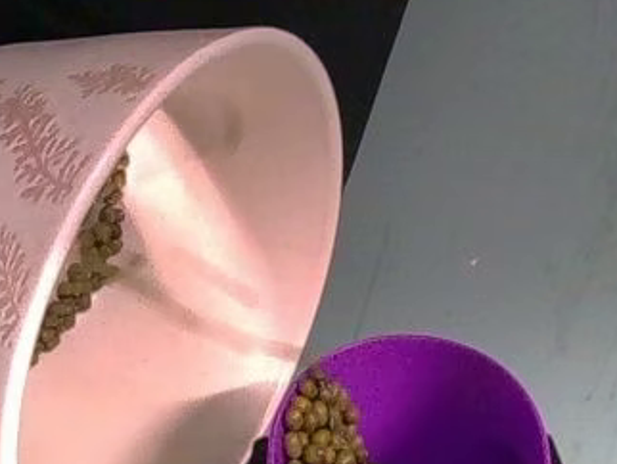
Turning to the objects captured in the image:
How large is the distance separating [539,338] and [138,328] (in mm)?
529

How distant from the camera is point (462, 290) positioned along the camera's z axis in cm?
72.8

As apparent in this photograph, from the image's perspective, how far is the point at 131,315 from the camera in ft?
0.818

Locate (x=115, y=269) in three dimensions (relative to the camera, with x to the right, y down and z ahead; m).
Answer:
(-0.061, 0.012, 0.245)

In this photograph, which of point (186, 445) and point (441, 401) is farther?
point (186, 445)

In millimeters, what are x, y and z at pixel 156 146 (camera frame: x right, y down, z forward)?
(-47, -27, 235)

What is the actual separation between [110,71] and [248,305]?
0.116 meters

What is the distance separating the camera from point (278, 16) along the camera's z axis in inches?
12.97

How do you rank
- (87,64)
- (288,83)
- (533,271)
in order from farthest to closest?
(533,271), (288,83), (87,64)

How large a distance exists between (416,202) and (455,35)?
18.0 centimetres

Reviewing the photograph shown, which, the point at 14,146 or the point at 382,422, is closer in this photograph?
the point at 14,146

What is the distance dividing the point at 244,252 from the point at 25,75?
101 millimetres

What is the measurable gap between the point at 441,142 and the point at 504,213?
96 mm

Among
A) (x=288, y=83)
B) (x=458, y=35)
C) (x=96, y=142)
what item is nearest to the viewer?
(x=96, y=142)

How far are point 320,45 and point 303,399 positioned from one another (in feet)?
0.819

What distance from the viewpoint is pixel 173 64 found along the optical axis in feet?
0.472

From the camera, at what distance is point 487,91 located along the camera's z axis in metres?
0.746

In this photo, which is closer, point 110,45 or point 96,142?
point 96,142

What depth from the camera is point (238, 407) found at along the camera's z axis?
0.237 metres

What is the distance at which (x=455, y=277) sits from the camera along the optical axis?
73.1 cm

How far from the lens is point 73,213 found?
0.423 feet

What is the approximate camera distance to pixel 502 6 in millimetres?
754

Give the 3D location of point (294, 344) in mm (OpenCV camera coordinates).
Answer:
(-4, 36, 249)
